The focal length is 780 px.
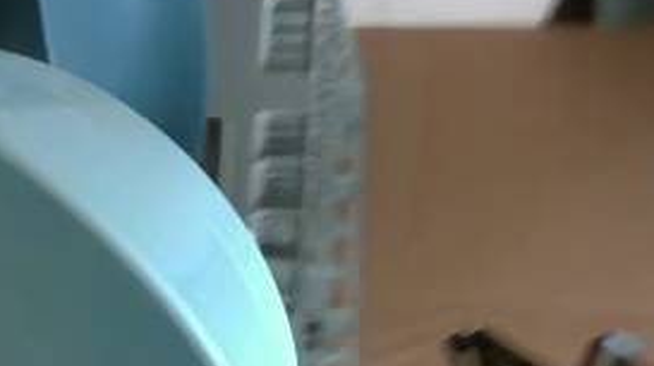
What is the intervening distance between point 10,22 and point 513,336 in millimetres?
942

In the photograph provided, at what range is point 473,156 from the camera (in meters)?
1.144

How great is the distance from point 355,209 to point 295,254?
543mm

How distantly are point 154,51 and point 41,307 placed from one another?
0.343 metres

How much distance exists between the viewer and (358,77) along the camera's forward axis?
1063 millimetres

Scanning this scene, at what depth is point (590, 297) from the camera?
3.607ft

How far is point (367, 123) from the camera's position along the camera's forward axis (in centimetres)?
116.4

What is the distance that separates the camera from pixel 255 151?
60.6 cm

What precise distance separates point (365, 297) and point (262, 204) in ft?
1.817

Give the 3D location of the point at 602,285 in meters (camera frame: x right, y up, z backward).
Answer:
(0.382, -0.144, -1.100)

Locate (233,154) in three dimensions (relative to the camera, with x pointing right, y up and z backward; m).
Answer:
(-0.073, 0.022, -0.606)

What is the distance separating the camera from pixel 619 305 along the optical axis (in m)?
1.094

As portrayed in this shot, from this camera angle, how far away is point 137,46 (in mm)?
442

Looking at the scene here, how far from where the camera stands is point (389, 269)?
112.7cm

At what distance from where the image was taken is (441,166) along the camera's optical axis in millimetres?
1145

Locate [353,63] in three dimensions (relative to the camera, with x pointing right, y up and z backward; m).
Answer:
(0.033, 0.156, -1.026)

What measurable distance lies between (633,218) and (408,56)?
1.301ft

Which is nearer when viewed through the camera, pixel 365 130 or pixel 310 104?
pixel 310 104

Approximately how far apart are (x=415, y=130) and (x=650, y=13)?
0.384 m
